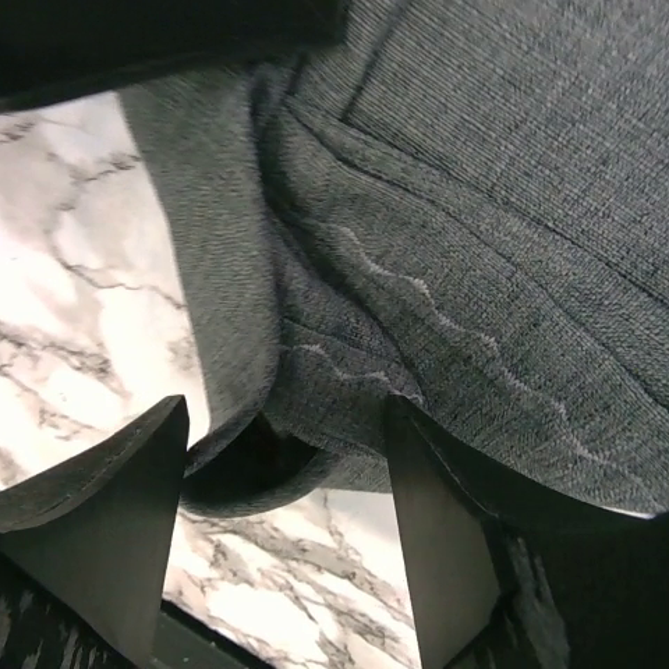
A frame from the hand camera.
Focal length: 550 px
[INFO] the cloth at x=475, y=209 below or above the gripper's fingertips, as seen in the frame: above
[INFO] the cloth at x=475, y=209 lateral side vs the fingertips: right
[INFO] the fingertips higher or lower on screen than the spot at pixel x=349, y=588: higher
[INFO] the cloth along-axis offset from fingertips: 1 inch
